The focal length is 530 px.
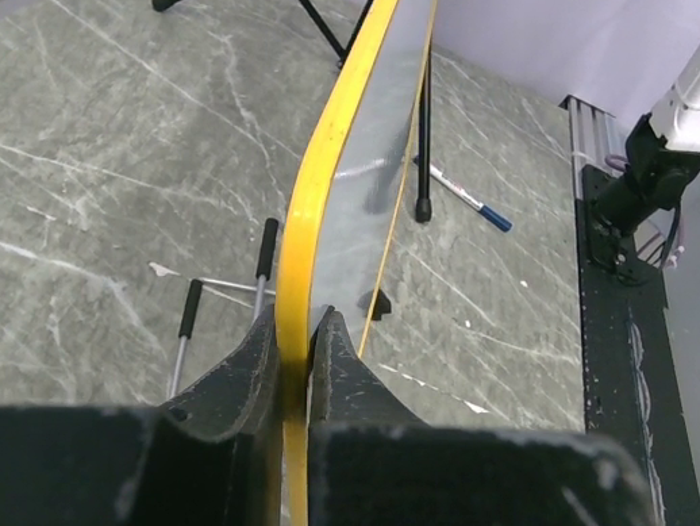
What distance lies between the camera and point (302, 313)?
0.11 meters

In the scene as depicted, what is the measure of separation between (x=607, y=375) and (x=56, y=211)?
1.818ft

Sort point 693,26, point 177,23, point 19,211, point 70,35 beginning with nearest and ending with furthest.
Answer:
point 19,211, point 70,35, point 177,23, point 693,26

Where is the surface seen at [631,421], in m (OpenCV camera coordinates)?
(0.279, 0.157, 0.533)

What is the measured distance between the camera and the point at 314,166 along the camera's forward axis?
11.6cm

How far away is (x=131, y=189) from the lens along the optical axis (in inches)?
18.72

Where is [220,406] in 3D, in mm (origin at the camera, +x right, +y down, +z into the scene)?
(-20, 22, 80)

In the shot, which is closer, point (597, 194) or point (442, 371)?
point (442, 371)

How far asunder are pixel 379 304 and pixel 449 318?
8.1 cm

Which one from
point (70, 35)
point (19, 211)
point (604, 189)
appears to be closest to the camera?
point (19, 211)

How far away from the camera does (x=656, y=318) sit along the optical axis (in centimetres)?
63.9

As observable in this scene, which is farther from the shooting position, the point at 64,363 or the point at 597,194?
the point at 597,194

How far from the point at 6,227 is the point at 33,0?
1.056 feet

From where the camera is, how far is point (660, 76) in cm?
86.3

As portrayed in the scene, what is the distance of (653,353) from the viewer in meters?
0.60

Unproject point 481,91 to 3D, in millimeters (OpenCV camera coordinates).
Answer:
(202, -264, 818)

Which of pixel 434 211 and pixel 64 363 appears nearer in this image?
pixel 64 363

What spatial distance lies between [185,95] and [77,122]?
0.402 feet

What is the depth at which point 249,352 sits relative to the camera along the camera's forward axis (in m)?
0.11

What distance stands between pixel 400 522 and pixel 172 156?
1.742ft

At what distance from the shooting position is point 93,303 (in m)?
0.40

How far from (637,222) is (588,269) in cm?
11.1

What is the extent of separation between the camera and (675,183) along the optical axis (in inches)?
24.50
